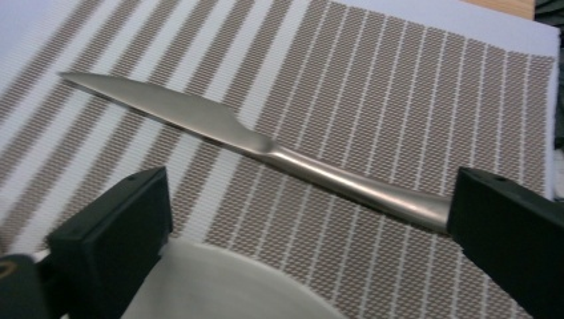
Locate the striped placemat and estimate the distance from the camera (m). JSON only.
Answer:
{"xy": [413, 106], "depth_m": 0.164}

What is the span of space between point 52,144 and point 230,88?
0.095 m

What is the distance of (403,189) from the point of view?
14.5cm

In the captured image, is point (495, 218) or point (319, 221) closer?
point (495, 218)

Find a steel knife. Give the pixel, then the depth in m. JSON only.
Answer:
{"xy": [266, 149], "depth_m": 0.147}

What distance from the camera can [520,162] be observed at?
0.155 meters

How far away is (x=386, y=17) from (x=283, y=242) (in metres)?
0.157

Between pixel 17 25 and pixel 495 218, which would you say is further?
pixel 17 25

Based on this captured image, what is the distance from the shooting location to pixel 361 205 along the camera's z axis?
0.141 m

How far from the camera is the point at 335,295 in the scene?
126mm

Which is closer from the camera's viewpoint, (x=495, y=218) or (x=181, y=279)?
(x=495, y=218)

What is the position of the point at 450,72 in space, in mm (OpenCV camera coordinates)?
(102, -53, 174)

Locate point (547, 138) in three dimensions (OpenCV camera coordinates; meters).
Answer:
(0.149, -0.011, 0.161)

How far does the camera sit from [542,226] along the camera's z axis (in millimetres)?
63

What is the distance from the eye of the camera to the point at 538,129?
0.536 ft

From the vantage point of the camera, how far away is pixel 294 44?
0.575ft

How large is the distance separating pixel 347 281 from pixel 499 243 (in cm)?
6.9

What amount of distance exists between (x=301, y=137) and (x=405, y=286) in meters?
0.085

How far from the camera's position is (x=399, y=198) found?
14.2 centimetres
